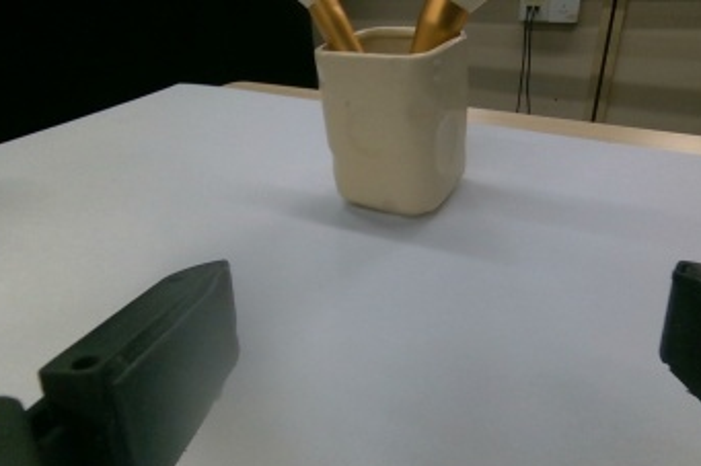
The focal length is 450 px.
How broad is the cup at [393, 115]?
0.094 m

